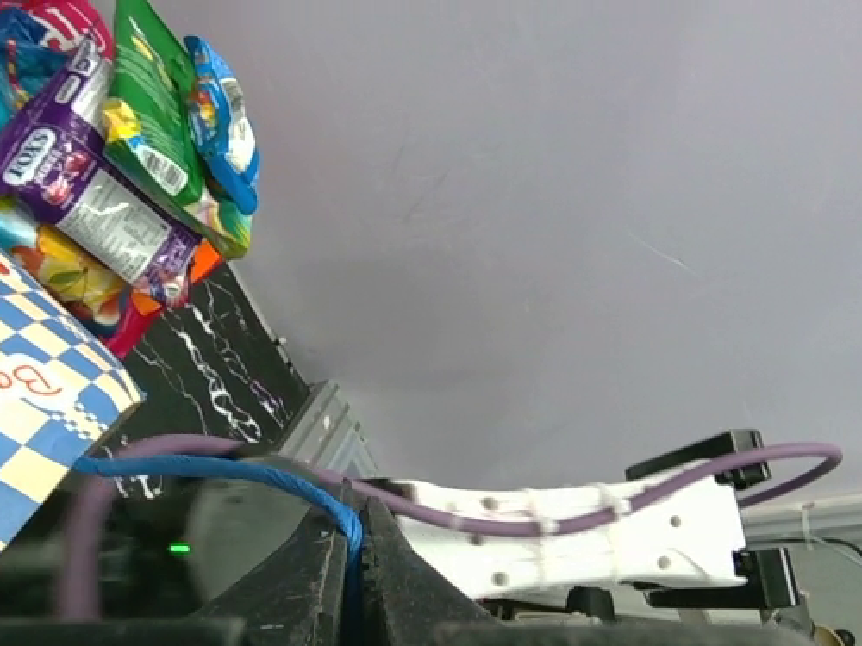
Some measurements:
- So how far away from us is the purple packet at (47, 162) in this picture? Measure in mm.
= 408
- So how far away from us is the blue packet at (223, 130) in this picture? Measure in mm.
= 452
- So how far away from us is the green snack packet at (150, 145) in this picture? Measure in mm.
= 414
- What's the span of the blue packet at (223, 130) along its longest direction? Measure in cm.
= 12.6
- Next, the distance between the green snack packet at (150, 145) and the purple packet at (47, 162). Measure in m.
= 0.063
